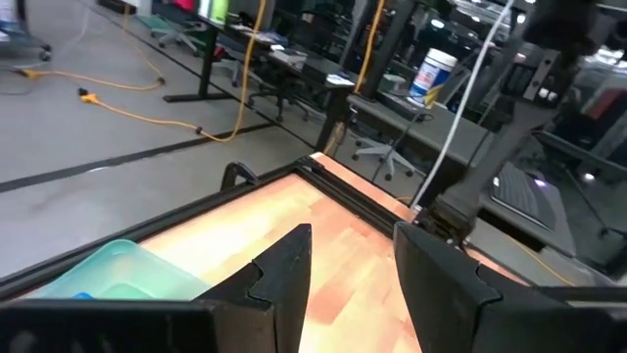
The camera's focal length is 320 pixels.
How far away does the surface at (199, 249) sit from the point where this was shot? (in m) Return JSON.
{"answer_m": 0.51}
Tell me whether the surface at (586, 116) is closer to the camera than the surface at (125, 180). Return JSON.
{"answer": false}
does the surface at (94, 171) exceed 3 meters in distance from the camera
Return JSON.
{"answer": false}
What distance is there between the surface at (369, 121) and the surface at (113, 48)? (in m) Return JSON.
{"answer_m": 3.62}
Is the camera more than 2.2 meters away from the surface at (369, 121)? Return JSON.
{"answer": false}
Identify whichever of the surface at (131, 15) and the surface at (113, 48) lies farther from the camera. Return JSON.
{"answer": "surface at (131, 15)"}
